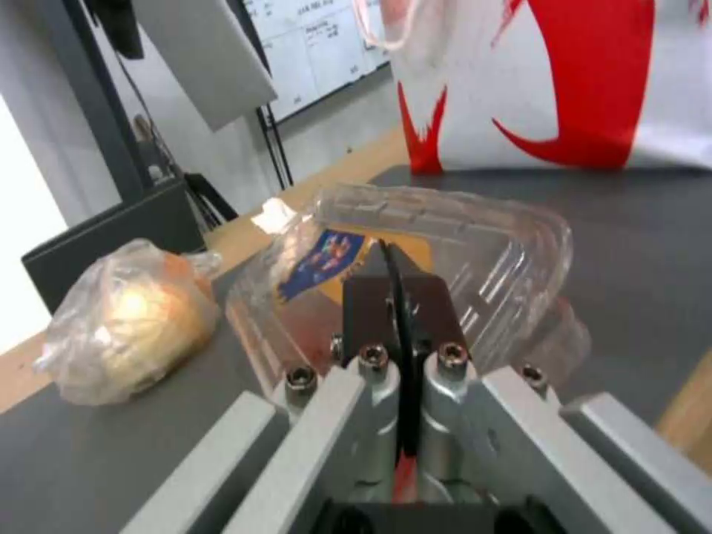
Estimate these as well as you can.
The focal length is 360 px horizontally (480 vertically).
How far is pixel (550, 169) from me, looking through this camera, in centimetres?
Around 28.8 cm.
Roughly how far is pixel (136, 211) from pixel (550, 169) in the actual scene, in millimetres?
That's roughly 503 mm.
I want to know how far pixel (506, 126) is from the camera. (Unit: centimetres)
Somewhere near 27.7 cm.
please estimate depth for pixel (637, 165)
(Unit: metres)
About 0.223 m.
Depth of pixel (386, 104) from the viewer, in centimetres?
I'd estimate 319.7 cm.
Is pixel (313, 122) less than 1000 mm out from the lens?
No.
